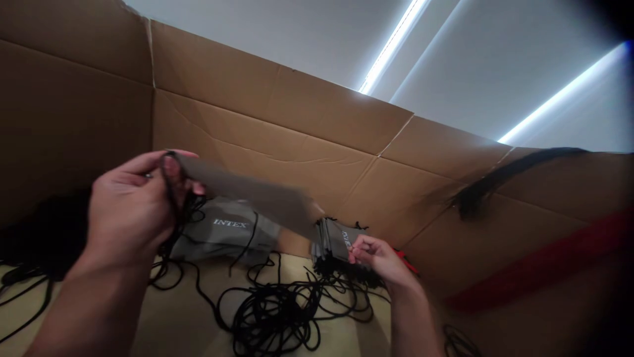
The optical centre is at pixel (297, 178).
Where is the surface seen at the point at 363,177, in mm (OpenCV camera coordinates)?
(238, -4, 568)

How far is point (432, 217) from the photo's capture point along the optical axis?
0.627 meters

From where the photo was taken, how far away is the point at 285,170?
55.6 centimetres

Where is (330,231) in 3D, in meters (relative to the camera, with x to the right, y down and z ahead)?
(0.116, 0.247, 0.553)

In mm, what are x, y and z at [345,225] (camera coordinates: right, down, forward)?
(200, 256, 650)

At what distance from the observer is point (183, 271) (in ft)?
1.154

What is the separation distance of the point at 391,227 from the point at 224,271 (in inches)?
25.06

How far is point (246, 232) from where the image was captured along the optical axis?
448mm

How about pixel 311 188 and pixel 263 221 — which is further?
pixel 311 188

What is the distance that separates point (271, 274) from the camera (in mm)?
413

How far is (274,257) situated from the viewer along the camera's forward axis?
46.4cm

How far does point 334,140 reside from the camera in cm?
49.1

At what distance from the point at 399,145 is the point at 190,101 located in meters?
0.656

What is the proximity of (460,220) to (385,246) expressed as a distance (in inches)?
13.31

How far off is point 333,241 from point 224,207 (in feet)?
1.233

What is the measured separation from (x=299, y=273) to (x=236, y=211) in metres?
0.299

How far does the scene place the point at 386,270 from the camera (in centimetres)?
29.1

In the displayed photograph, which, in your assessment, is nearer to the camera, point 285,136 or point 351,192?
point 285,136

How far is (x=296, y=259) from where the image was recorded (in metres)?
0.484

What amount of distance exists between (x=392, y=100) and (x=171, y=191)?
68.4 centimetres
